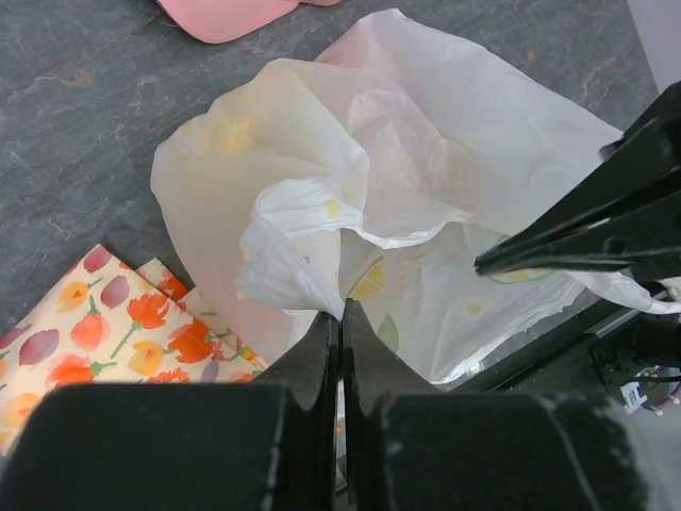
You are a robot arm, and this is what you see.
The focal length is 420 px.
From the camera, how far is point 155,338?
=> about 35.7cm
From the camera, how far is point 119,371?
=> about 34.3cm
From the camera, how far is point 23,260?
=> about 35.0cm
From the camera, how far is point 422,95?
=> about 38.0cm
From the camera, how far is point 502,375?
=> about 52.8cm
